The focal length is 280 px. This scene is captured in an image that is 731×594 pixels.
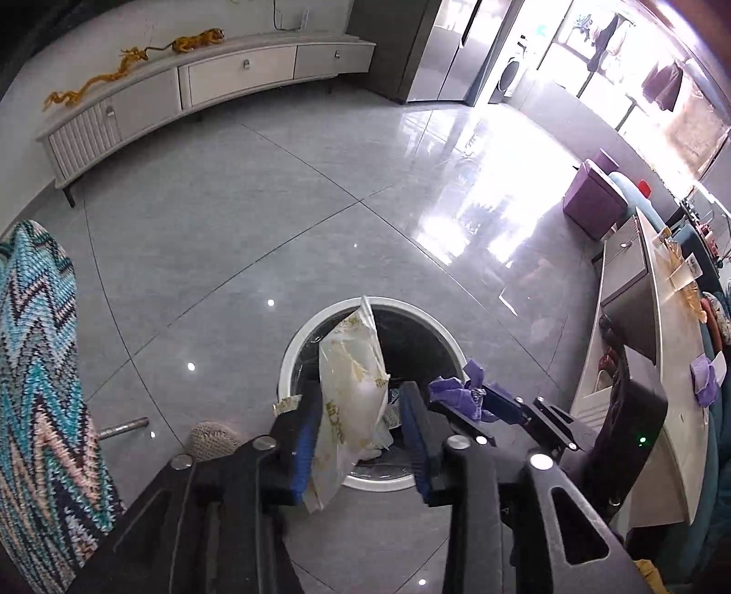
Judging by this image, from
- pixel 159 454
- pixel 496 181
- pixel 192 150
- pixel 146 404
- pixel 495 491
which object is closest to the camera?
pixel 495 491

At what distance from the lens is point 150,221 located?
2.198ft

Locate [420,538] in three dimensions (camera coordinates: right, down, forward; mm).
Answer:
(118, 500, 420)

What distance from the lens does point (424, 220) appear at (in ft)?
2.92

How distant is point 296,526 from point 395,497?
21.0cm

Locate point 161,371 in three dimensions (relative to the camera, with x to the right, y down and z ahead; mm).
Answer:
(-447, 155, 483)

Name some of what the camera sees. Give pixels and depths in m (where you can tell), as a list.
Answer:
- purple bag [456, 389]: 0.190 m
- low table [673, 379]
- knit cloth [39, 365]
- tv stand [205, 85]
- bin [292, 352]: 0.318 m
- white wrapper [349, 389]

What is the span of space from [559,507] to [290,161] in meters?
1.08

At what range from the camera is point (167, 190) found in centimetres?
74.4

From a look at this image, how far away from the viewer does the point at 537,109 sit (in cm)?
237.5

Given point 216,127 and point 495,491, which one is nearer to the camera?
point 495,491

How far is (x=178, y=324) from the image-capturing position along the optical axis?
548 millimetres

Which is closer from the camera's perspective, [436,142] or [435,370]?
[435,370]

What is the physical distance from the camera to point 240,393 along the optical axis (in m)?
0.51

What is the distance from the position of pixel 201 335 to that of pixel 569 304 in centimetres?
119.9

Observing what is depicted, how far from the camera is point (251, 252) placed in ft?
2.26

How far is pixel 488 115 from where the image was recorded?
1920 mm

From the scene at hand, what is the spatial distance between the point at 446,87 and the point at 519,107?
1.83 m
